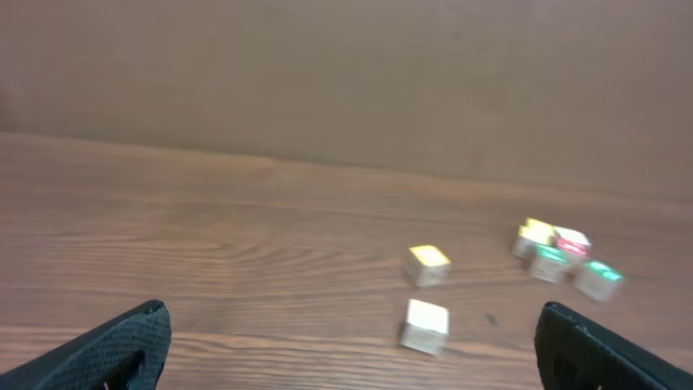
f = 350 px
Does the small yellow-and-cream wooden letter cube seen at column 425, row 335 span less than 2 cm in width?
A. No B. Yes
A
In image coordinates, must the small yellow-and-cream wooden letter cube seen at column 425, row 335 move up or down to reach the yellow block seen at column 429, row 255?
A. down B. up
B
